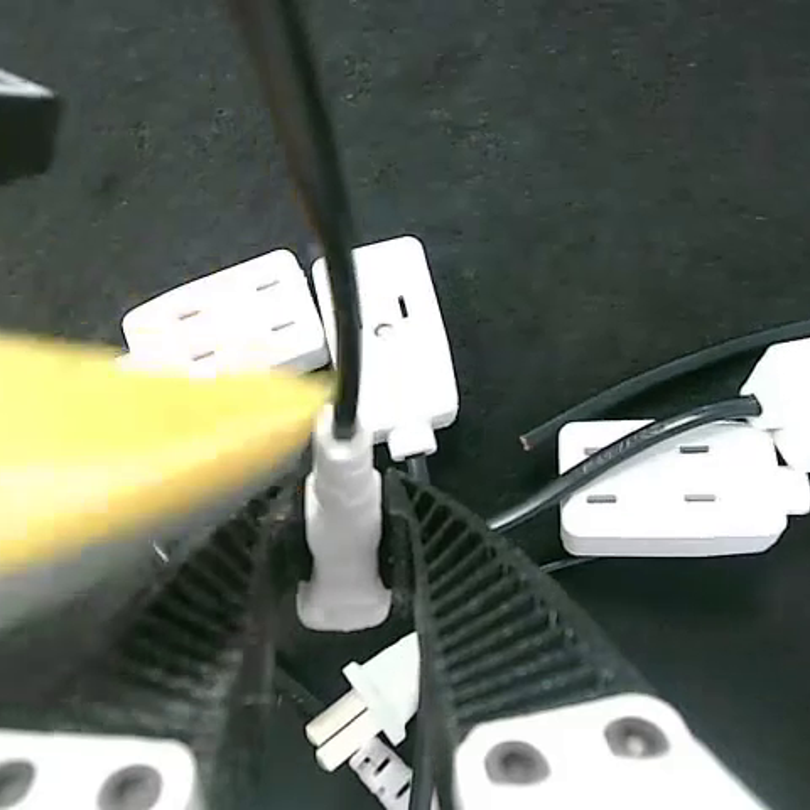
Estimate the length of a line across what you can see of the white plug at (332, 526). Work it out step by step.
Real size ≈ 1.2 cm
Endpoints: (305, 525), (381, 530)
Size in the image = sqrt((381 - 305)^2 + (530 - 525)^2) = 76 px
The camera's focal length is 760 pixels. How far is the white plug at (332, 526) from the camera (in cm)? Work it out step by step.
Depth = focal length * real size / size in the image = 760 * 1.2 / 76 = 12.0 cm
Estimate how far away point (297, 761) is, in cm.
18.3
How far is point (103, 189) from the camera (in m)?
0.22
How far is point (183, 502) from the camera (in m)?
0.08
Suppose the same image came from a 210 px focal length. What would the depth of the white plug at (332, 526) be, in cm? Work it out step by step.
Depth = focal length * real size / size in the image = 210 * 1.2 / 76 = 3.3 cm
